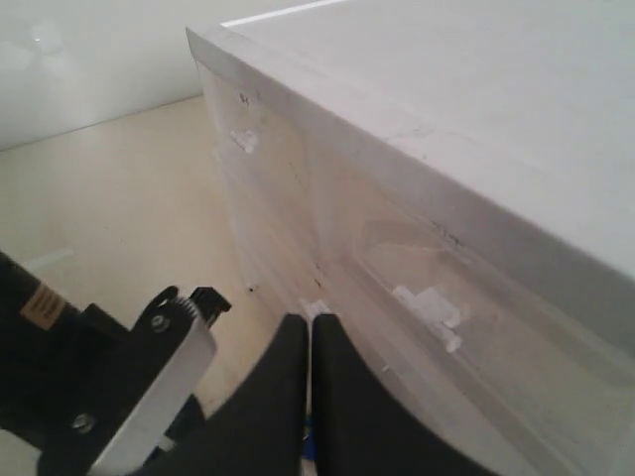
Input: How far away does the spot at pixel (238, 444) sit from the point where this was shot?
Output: 6.5 centimetres.
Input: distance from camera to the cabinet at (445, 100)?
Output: 17.9 centimetres.
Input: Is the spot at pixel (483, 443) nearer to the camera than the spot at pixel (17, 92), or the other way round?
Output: The spot at pixel (483, 443).
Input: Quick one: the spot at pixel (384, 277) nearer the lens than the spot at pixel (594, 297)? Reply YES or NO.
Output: NO.
